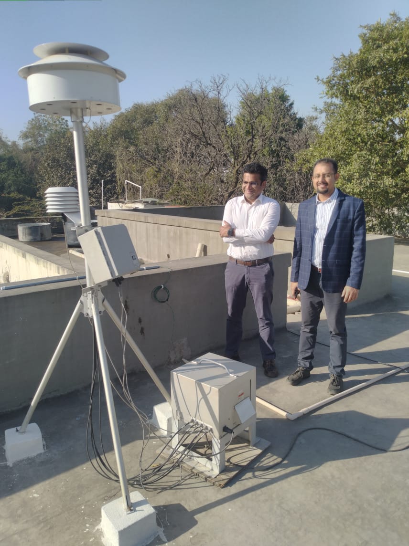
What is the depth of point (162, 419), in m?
2.684
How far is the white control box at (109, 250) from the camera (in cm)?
206.1
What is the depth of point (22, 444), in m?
2.441
